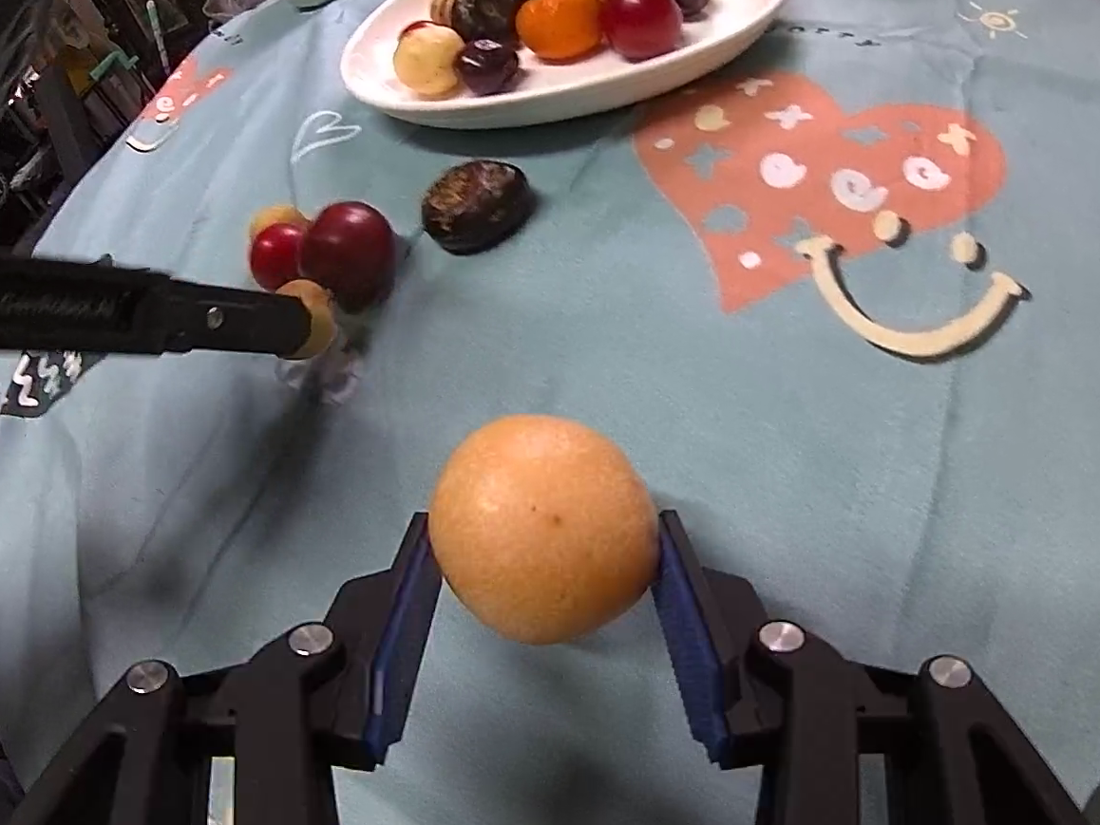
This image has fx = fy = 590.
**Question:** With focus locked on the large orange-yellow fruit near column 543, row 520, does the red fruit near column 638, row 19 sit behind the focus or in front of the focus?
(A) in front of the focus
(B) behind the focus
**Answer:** B

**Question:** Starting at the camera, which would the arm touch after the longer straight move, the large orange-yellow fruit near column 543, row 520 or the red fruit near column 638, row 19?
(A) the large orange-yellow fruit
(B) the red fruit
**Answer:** B

